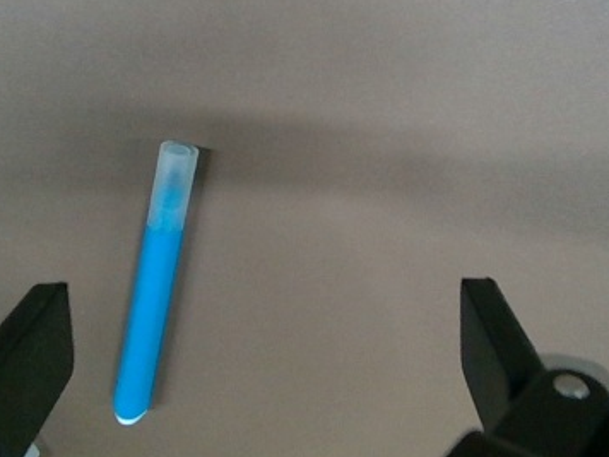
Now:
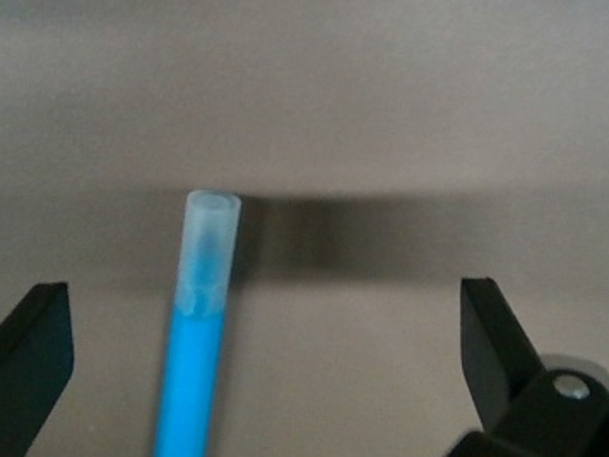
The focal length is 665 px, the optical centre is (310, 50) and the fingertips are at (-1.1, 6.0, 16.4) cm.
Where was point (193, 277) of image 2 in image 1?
[161, 201]
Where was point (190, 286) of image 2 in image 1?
[159, 208]
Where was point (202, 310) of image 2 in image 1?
[166, 227]
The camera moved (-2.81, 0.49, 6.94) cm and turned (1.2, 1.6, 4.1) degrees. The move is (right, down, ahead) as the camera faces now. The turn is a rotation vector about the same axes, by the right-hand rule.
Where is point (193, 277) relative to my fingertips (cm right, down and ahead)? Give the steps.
Match in image 1: (161, 201)
Lens distortion: small
Without the rotation = (161, 201) rotated by (-1.2, -1.6, -4.1) degrees = (152, 228)
Parallax in y = 228 - 277 = -49 px
Pixels from centre = 228 - 50 = 178 px
Depth = (focal length * move down - pixels from centre * move ahead) / parallax = (665 * 0.49 - 178 * 6.94) / (-49) = (325.85 - 1235.32) / (-49) = -909.47 / (-49) = 18.6 cm
Right of the camera = (x - centre x) * depth / focal length = (193 - 310) * 18.6 / 665 = -3.3 cm
Down from the camera = (y - centre y) * depth / focal length = (277 - 50) * 18.6 / 665 = 6.3 cm
From the fingertips = (right, down, depth) - fingertips = (-3.3, 6.3, 18.6) - (-1.1, 6.0, 16.4) = (-2.2, 0.3, 2.2) cm
Is that point where the fingertips would close? no
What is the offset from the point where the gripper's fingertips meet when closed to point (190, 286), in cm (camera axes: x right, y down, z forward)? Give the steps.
Match in image 1: (159, 208)
Lens distortion: small
Without the rotation = (159, 208) rotated by (-1.2, -1.6, -4.1) degrees = (151, 235)
Parallax in y = 235 - 286 = -51 px
Pixels from centre = 235 - 50 = 185 px
Depth = (focal length * move down - pixels from centre * move ahead) / parallax = (665 * 0.49 - 185 * 6.94) / (-51) = (325.85 - 1283.9) / (-51) = -958.05 / (-51) = 18.8 cm
Right of the camera = (x - centre x) * depth / focal length = (190 - 310) * 18.8 / 665 = -3.4 cm
Down from the camera = (y - centre y) * depth / focal length = (286 - 50) * 18.8 / 665 = 6.7 cm
From the fingertips = (right, down, depth) - fingertips = (-3.4, 6.7, 18.8) - (-1.1, 6.0, 16.4) = (-2.3, 0.7, 2.4) cm
Is that point where the fingertips would close? no
